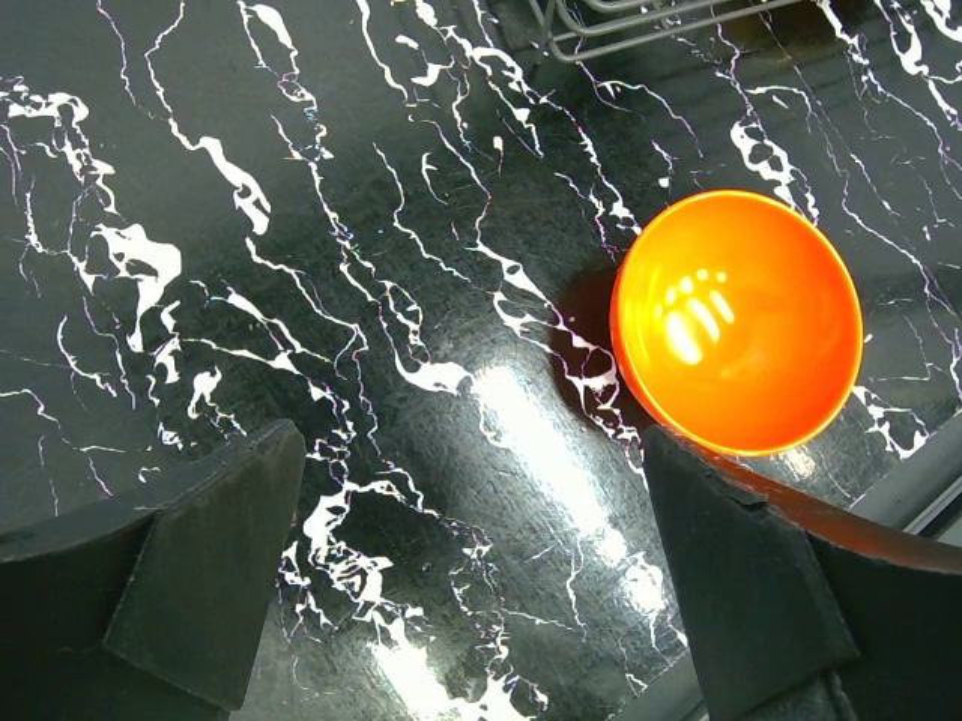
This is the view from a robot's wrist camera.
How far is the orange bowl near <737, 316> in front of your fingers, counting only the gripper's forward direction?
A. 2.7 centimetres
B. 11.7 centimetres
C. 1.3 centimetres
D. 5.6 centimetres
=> B. 11.7 centimetres
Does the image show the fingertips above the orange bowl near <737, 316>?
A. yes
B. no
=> B. no
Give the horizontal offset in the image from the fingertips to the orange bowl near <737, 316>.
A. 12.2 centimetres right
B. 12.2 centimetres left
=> A. 12.2 centimetres right
